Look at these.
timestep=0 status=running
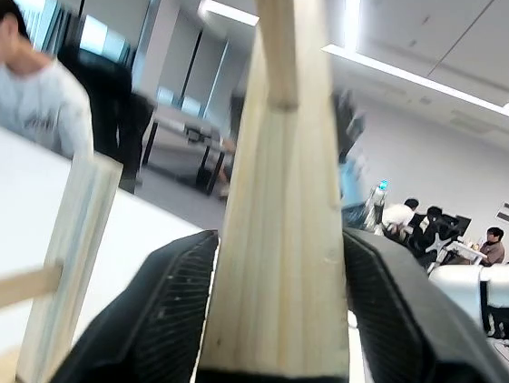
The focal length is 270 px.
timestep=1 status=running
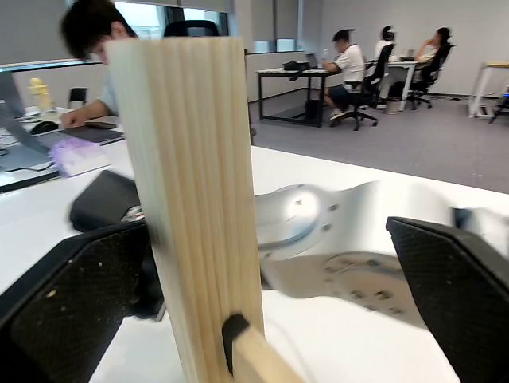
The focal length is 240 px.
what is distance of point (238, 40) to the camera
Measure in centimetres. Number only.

7.4

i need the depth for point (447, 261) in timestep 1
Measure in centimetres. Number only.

6.6

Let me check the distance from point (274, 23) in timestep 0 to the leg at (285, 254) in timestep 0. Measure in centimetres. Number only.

7.2

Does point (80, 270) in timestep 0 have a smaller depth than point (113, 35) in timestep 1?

yes

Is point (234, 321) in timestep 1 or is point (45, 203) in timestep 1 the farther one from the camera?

point (45, 203) in timestep 1

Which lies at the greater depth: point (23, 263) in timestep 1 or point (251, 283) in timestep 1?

point (23, 263) in timestep 1

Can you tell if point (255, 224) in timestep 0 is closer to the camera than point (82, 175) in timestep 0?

yes

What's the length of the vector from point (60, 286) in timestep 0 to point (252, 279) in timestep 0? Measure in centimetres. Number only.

22.0

